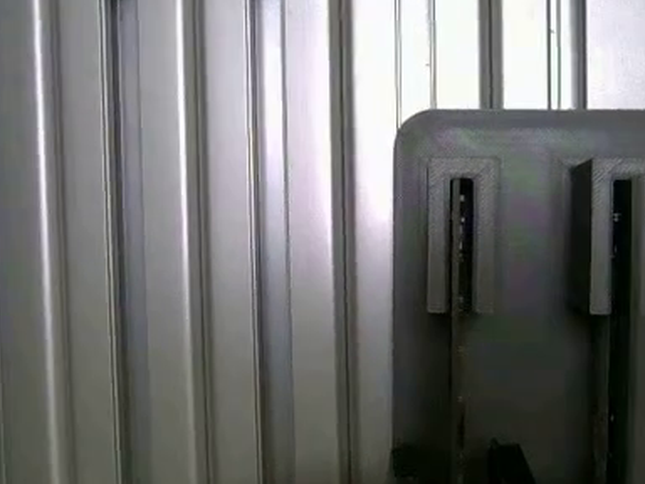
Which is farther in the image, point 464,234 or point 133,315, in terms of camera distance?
point 133,315

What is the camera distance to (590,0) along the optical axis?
0.556ft

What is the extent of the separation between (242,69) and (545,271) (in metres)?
0.098

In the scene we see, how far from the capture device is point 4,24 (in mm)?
196

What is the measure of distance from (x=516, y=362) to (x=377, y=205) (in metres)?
0.055

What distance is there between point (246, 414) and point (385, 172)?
0.077m

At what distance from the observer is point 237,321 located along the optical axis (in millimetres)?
186

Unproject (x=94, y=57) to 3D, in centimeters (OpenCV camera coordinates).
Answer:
(-6.2, -5.1, 19.3)

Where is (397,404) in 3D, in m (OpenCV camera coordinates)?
(0.020, 0.043, 0.173)

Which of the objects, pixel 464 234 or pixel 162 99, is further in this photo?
pixel 162 99

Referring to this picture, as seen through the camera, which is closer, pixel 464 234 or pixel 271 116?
pixel 464 234

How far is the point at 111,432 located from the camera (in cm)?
19.2

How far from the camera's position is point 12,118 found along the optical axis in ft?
0.645

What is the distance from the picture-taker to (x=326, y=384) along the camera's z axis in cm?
18.1

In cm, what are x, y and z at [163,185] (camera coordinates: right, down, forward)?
(-4.3, -1.5, 18.9)

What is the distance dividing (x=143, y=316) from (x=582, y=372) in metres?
0.121

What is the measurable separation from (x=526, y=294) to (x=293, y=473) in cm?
8.1

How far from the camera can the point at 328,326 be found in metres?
0.181

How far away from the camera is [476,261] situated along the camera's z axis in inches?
5.70

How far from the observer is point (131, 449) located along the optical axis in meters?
0.192

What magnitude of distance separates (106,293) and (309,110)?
76 millimetres
